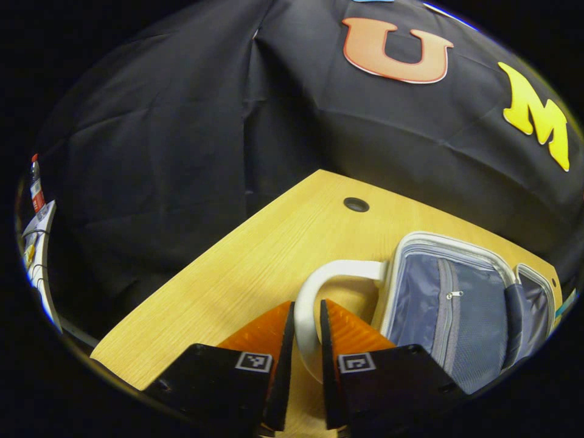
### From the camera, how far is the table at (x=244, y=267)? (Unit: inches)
7.9 inches

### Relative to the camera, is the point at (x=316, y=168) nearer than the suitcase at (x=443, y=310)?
no

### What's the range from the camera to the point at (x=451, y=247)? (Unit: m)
0.166 meters

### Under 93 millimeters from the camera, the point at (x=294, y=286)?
no

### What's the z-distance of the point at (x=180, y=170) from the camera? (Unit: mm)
413 millimeters

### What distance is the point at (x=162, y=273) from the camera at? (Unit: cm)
55.3 centimeters

